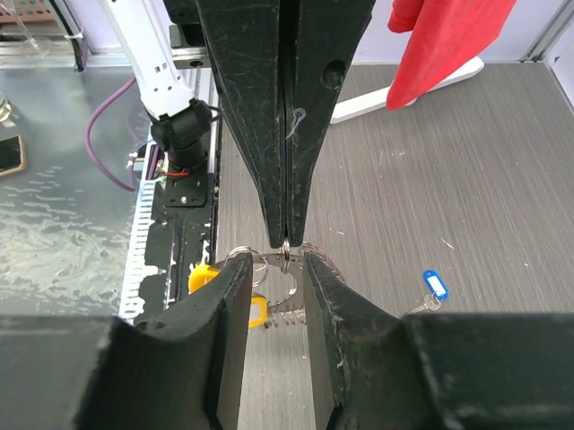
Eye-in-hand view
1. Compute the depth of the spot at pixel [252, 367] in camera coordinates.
47.9 cm
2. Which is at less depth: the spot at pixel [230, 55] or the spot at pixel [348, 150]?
the spot at pixel [230, 55]
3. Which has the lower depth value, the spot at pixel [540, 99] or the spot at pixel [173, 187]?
the spot at pixel [173, 187]
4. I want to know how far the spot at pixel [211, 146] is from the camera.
64.2 cm
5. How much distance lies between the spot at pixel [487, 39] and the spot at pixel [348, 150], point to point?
27.2 cm
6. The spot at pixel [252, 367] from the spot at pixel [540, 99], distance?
76.7 cm
